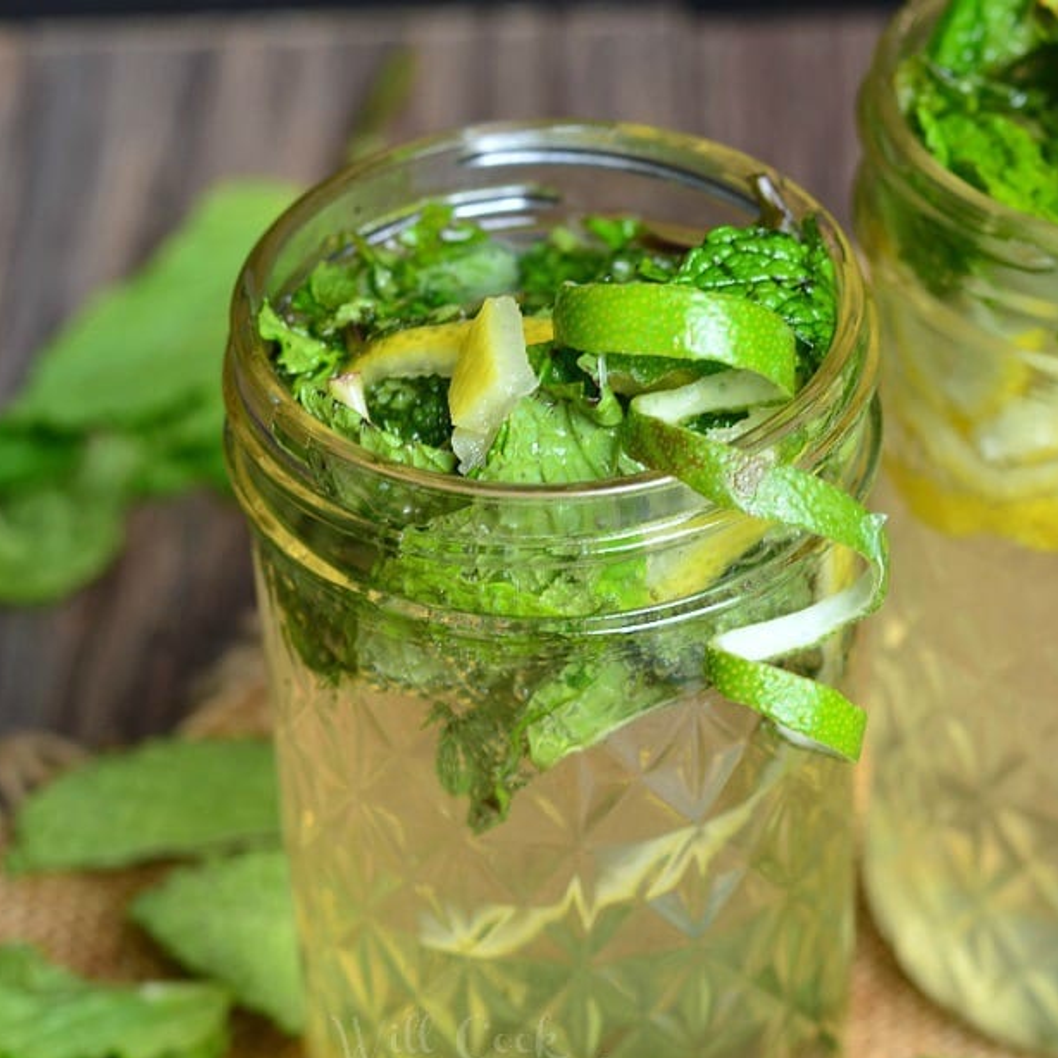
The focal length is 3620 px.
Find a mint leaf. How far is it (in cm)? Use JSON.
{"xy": [154, 324], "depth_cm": 59.1}
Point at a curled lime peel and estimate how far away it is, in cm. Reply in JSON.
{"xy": [800, 626], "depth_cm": 38.0}
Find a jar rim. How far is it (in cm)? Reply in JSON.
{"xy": [543, 150], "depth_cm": 41.0}
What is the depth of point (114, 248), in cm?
64.9
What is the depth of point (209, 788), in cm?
48.5
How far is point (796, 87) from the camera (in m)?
0.700
